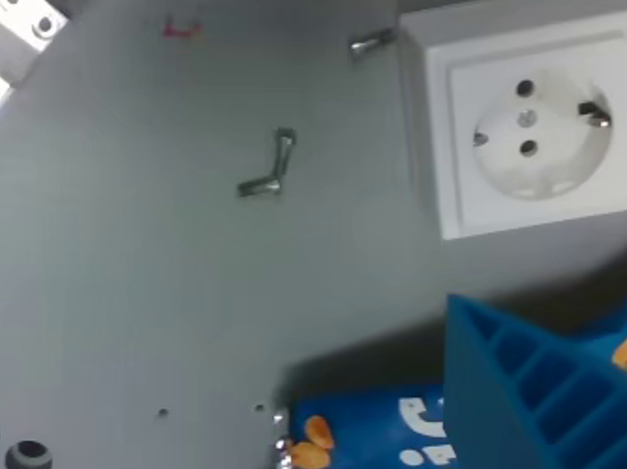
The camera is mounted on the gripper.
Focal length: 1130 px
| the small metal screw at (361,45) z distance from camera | 36.9 centimeters |
